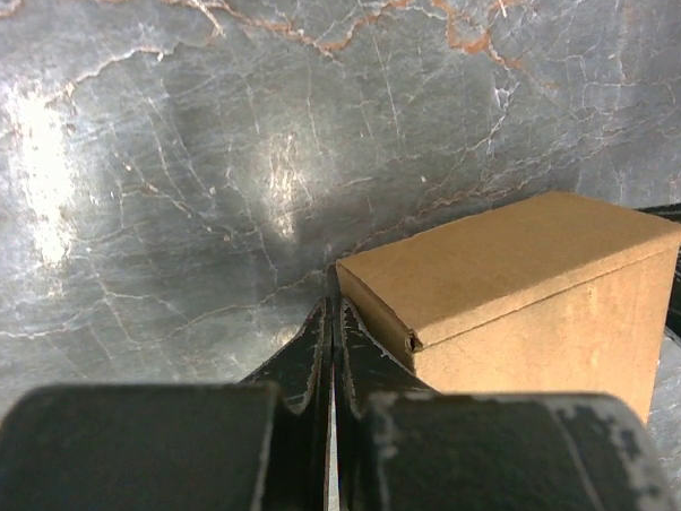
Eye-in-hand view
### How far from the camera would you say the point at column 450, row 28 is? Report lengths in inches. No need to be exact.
5 inches

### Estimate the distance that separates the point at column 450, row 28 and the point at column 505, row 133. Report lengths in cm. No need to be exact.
4 centimetres

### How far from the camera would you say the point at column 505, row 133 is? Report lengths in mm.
155 millimetres

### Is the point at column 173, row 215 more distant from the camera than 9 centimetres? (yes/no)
yes

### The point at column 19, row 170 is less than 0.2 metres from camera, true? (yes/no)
yes

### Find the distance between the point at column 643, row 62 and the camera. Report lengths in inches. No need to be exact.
7 inches

